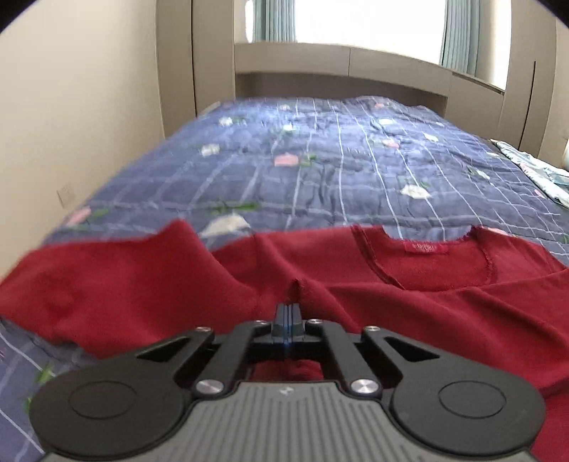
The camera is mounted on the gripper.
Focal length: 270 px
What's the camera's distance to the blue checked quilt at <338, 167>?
The depth is 427 millimeters.
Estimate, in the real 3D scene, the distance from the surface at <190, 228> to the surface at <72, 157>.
About 1158 millimeters, straight-line.
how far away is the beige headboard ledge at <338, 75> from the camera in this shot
I'd say 1316 millimeters.
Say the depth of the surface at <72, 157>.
I'd estimate 846 millimeters.
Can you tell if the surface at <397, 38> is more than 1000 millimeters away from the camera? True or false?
True.
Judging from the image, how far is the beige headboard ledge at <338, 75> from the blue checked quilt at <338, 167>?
Straight line: 1275 millimeters.
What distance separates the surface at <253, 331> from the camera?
The depth is 98 millimeters.
